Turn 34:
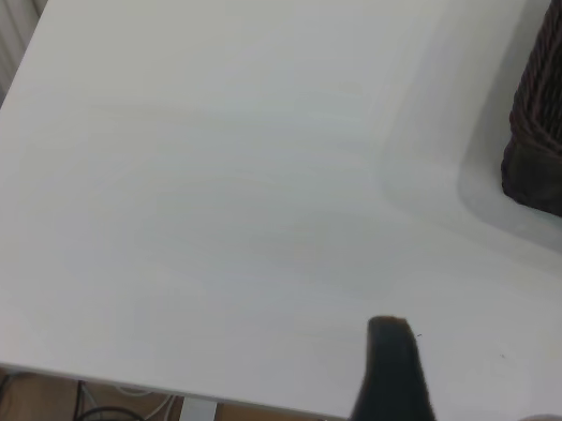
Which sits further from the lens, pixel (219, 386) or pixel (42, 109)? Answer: Pixel (42, 109).
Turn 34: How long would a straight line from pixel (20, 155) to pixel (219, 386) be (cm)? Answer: Around 25.0 centimeters.
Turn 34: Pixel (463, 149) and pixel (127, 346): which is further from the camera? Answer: Pixel (463, 149).
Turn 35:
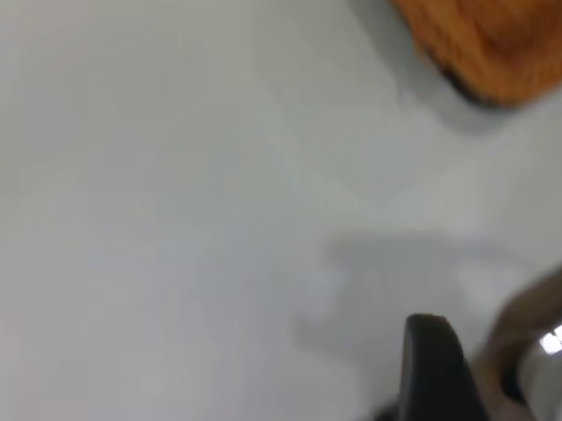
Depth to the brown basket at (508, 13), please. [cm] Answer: Around 52.5 centimeters.
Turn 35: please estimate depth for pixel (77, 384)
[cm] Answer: Around 59.7 centimeters.
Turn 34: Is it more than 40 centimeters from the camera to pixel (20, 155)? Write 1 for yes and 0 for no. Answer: 1
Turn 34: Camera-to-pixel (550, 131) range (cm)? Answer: Around 54.8 centimeters.
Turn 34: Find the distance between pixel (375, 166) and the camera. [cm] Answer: Around 54.6 centimeters.
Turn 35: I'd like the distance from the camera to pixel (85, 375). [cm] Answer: Around 59.6 centimeters.
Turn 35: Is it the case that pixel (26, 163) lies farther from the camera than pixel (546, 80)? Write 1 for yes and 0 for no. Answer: 1
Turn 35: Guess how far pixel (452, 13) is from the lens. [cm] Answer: Around 42.5 centimeters.
